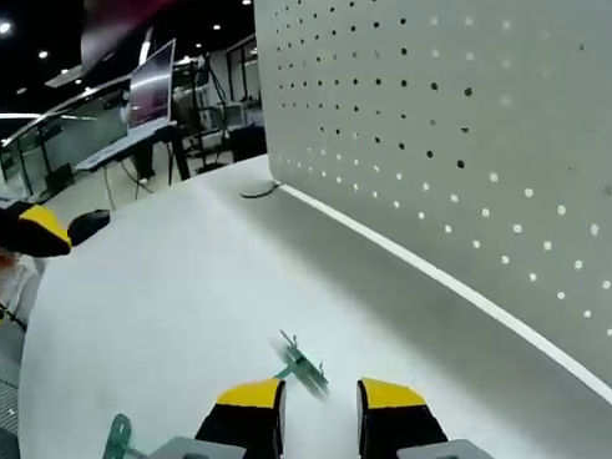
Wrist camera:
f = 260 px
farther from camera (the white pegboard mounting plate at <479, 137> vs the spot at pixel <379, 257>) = The spot at pixel <379, 257>.
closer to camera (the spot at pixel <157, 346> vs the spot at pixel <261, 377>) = The spot at pixel <261, 377>.
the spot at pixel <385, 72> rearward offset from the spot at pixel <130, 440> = 3.0 inches.
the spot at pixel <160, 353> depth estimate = 6.2 inches.
